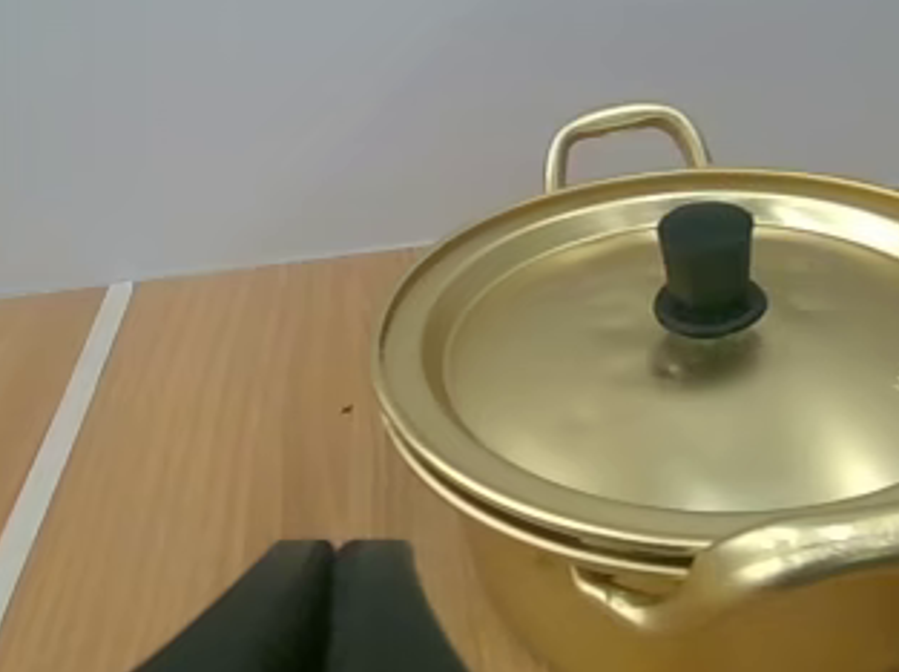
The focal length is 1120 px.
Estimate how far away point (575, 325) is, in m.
0.288
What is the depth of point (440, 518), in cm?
34.1
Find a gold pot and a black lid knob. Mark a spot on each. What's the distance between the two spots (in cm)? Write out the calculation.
Gold pot: at (736, 412), depth ≈ 25.0 cm
Black lid knob: at (710, 297), depth ≈ 26.9 cm
Offset in the image plane ≈ 2.6 cm
Depth offset = 26.9 − 25.0 = 1.9 cm
Distance = √(offset in the image plane² + depth offset²) = √(2.6² + 1.9²) = 3.2 cm
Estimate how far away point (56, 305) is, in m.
0.489
